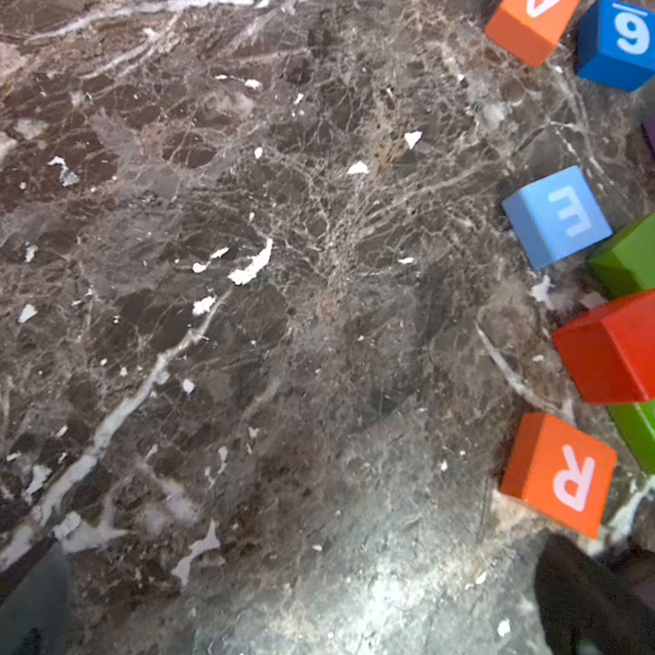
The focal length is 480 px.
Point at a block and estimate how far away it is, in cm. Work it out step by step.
Position in the image: (560, 471)
Endpoints: (542, 512), (582, 432)
Apparent size = sqrt((582 - 542)**2 + (512 - 432)**2) = 89 px
Physical size ~ 3.0 cm
Distance = focal length * physical size / apparent size = 480 * 3.0 / 89 = 16.2 cm
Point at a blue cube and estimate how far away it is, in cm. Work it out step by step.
Position in the image: (555, 213)
Endpoints: (518, 236), (594, 197)
Apparent size = sqrt((594 - 518)**2 + (236 - 197)**2) = 85 px
Physical size ~ 3.2 cm
Distance = focal length * physical size / apparent size = 480 * 3.2 / 85 = 18.1 cm
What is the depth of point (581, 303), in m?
0.195
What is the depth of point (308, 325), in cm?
17.7
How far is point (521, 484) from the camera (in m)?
0.163
